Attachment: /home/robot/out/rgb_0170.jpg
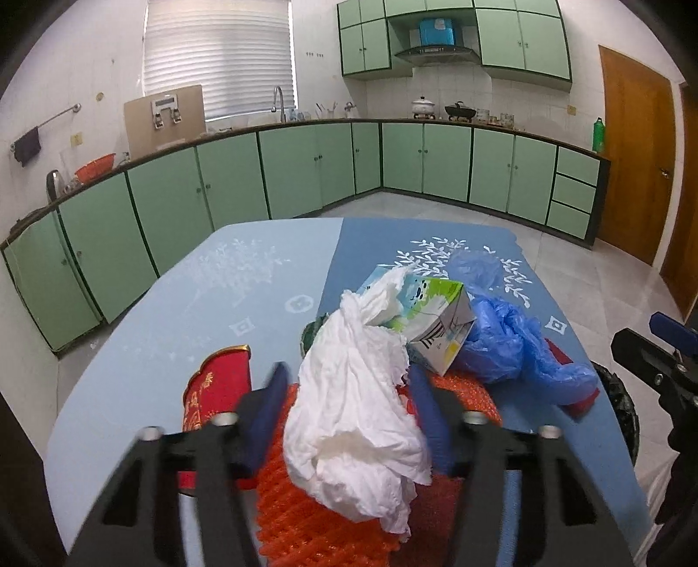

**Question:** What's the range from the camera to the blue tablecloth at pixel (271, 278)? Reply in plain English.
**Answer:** From the lens, the blue tablecloth at pixel (271, 278) is about 0.336 metres away.

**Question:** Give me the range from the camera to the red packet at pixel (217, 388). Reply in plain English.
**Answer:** By my estimate, the red packet at pixel (217, 388) is 0.129 metres from the camera.

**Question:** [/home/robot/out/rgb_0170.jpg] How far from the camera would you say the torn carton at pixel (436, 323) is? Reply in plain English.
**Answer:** The torn carton at pixel (436, 323) sits 0.142 metres from the camera.

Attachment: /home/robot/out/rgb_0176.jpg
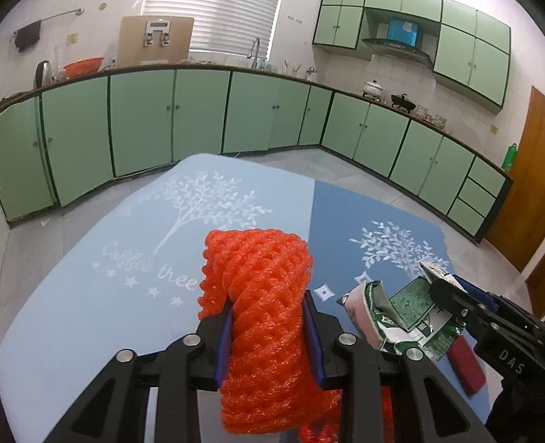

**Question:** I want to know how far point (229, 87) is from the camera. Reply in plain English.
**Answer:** The camera is separated from point (229, 87) by 1.446 metres.

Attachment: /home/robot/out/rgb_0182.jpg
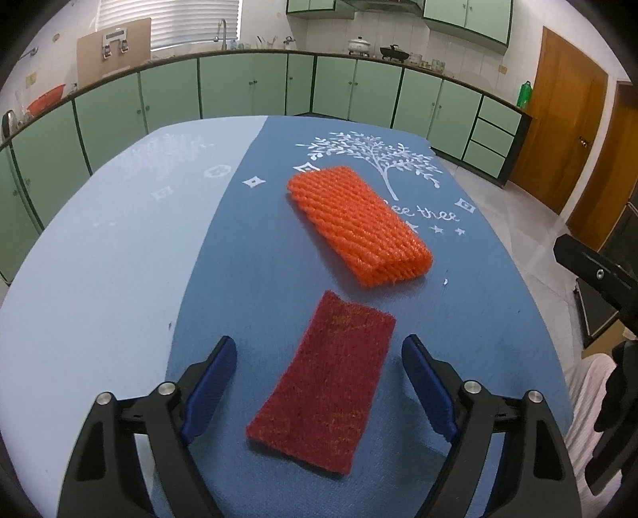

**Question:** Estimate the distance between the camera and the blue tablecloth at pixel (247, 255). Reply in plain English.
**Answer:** The camera sees the blue tablecloth at pixel (247, 255) at a depth of 0.161 metres.

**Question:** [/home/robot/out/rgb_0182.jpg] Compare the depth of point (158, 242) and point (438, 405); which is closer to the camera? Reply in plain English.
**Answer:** Of point (158, 242) and point (438, 405), the shallower in depth is point (438, 405).

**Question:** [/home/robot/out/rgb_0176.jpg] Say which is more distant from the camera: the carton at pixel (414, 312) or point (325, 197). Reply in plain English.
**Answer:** Of the carton at pixel (414, 312) and point (325, 197), the one farther from the camera is point (325, 197).

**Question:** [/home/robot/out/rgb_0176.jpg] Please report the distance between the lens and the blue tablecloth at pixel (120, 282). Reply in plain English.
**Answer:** Looking through the camera, the blue tablecloth at pixel (120, 282) is about 0.193 metres away.

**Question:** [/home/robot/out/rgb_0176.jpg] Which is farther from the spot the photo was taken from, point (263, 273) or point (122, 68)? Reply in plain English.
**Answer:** Comparing point (122, 68) and point (263, 273), the more distant object is point (122, 68).

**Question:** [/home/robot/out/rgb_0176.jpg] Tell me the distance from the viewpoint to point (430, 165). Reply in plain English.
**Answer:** The z-distance from the camera to point (430, 165) is 1.728 metres.

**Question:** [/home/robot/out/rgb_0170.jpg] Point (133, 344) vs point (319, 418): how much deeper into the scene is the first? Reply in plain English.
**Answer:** Depth-wise, point (133, 344) exceeds point (319, 418) by 0.151 metres.

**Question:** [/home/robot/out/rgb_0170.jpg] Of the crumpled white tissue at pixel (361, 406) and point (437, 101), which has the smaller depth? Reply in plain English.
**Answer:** Checking the crumpled white tissue at pixel (361, 406) against point (437, 101), the one with less depth is the crumpled white tissue at pixel (361, 406).

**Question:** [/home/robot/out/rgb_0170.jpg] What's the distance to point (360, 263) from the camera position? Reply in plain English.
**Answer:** Point (360, 263) lies at roughly 0.354 metres from the camera.

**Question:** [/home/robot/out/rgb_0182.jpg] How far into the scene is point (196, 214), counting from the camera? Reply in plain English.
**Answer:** By my estimate, point (196, 214) is 0.189 metres from the camera.

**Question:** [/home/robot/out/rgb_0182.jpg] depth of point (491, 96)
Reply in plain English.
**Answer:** The camera depth at point (491, 96) is 1.195 metres.

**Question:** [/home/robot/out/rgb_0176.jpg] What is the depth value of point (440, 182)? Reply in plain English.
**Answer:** The distance between the lens and point (440, 182) is 1.690 metres.

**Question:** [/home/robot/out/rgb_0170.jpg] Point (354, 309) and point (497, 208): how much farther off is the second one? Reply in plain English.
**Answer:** The depth gap between point (354, 309) and the farther point (497, 208) is 1.759 metres.

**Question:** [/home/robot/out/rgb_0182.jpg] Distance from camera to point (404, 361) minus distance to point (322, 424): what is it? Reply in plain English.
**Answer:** Taking point (322, 424) as the reference, point (404, 361) is farther away by 0.022 metres.

